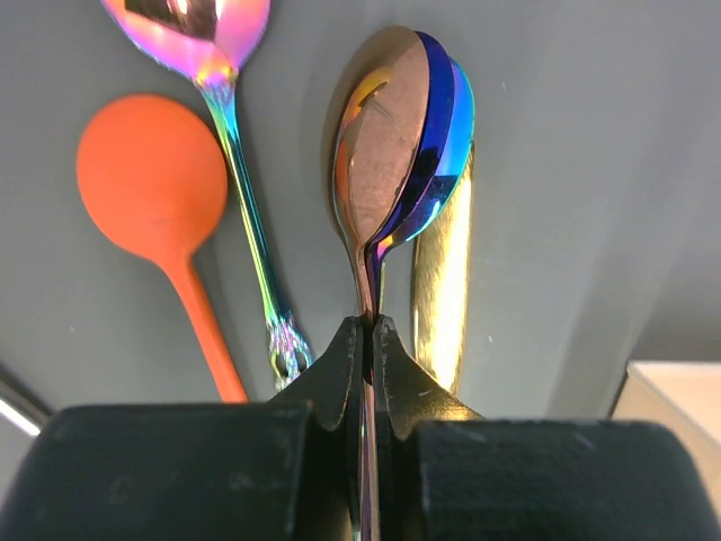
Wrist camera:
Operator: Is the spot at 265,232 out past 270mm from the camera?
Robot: No.
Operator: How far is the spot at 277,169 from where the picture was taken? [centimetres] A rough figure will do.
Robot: ~13cm.
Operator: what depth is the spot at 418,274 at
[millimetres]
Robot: ~147mm.
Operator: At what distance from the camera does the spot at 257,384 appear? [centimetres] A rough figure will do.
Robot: ~16cm.
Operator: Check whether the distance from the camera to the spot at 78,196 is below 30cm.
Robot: Yes.
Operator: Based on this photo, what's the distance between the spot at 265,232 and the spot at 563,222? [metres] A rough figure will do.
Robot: ~0.10m.
